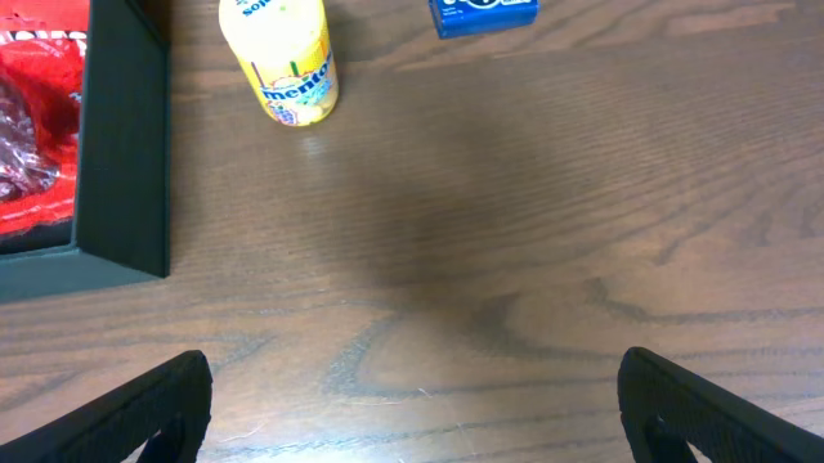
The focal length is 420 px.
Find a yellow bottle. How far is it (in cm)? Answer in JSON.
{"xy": [276, 30], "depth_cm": 21.7}
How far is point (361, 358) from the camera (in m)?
0.256
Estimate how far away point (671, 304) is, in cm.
27.1
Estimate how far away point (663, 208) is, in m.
0.290
